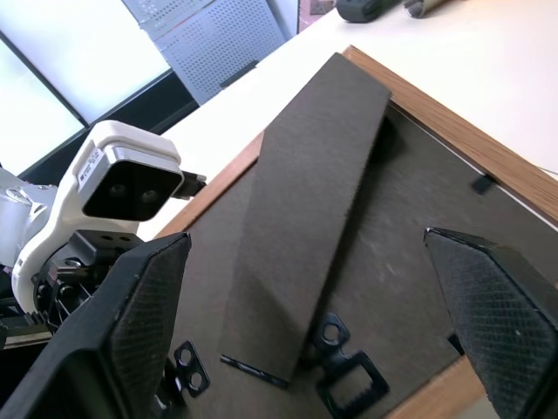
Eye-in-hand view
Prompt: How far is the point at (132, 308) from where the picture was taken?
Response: ~2.6 inches

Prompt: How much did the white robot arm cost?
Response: Can't tell from the photo.

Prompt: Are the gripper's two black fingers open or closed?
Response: The fingers are apart, so the gripper is open.

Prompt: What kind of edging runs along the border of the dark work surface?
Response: A wooden strip next to it.

